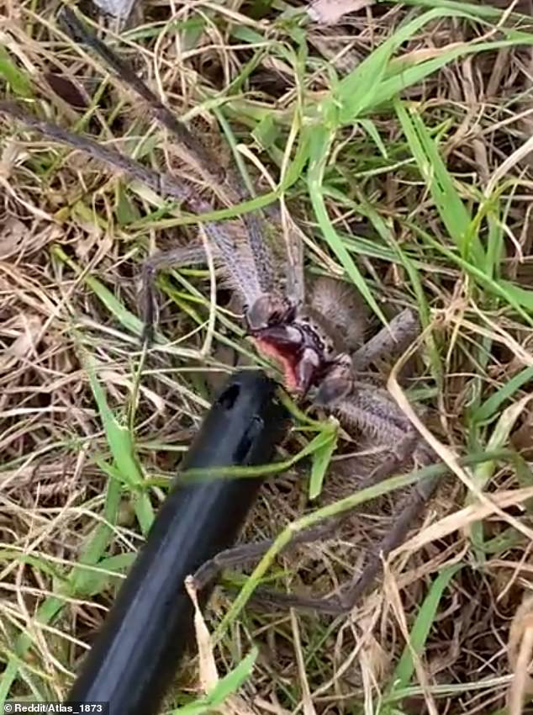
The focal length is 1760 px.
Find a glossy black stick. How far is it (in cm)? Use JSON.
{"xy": [179, 553], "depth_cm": 39.0}
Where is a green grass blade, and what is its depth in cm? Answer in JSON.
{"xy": [421, 627], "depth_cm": 40.6}
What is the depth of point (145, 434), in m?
0.430
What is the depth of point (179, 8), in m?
0.425
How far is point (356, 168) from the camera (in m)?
0.419
